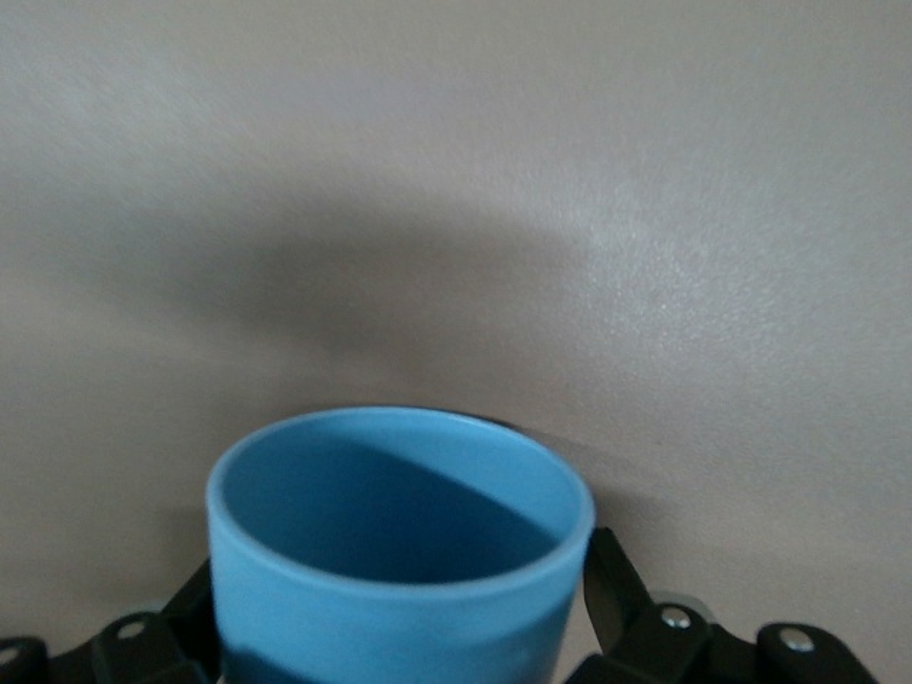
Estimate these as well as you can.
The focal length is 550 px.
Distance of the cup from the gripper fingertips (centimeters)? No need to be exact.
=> 1
